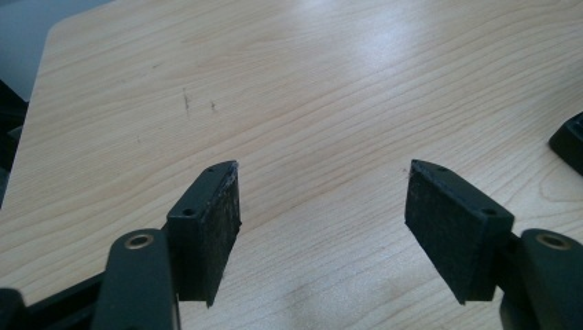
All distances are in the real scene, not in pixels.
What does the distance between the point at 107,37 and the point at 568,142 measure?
433 mm

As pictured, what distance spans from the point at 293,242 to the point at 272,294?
0.094 ft

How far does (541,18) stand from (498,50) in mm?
52

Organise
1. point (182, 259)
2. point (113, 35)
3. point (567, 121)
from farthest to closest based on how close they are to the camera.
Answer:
point (113, 35), point (567, 121), point (182, 259)

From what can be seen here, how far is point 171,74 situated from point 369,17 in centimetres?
19.2

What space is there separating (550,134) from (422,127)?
0.228 feet

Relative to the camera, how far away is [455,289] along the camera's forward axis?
76 mm

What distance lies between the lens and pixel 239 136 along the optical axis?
216mm

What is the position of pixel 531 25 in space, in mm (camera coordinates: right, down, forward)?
(186, -108, 230)

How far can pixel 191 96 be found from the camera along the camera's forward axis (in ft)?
0.830

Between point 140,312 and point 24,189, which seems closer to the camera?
point 140,312

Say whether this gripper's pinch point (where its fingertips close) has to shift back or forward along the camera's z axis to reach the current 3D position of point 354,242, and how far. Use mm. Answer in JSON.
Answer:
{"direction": "forward", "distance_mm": 43}

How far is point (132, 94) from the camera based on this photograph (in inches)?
10.69

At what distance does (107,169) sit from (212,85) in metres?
0.106

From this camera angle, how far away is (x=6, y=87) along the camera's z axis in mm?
1030

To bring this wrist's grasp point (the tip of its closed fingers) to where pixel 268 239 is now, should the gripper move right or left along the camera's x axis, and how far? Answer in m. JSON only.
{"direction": "left", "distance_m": 0.023}

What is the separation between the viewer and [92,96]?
281 mm

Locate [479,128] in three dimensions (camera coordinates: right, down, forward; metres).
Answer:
(0.116, -0.022, 0.184)

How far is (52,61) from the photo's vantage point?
33.8cm

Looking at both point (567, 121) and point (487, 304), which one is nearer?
point (487, 304)

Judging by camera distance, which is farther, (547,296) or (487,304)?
(487,304)

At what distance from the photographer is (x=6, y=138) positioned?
3.614 feet

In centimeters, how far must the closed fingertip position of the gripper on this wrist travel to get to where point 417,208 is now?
3.6

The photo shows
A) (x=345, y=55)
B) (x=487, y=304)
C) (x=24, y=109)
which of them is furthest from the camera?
(x=24, y=109)

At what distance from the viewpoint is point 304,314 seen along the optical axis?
0.464 feet

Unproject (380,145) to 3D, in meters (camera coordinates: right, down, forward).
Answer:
(0.056, -0.012, 0.190)

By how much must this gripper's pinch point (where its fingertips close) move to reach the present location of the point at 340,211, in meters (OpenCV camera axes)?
(0.018, 0.019, 0.055)
